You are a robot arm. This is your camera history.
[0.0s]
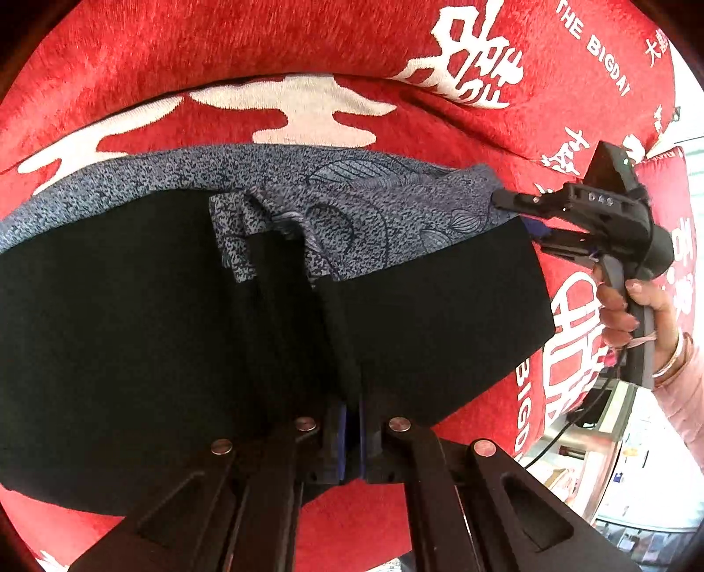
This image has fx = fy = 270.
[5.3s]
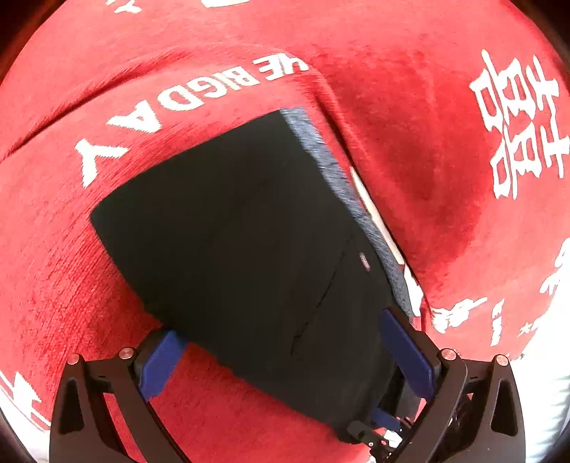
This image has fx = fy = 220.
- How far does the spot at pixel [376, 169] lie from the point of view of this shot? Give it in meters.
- Looks like 0.299 m.
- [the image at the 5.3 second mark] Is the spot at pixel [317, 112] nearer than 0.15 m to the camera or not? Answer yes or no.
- No.
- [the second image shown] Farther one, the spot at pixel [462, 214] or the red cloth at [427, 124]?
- The spot at pixel [462, 214] is the farther one.
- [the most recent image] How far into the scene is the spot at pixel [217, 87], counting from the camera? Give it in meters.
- Estimated at 0.159 m.
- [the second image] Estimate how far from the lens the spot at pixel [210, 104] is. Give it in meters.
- Close to 0.152 m.
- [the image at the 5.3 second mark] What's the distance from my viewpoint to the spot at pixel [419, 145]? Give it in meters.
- Its depth is about 0.249 m.
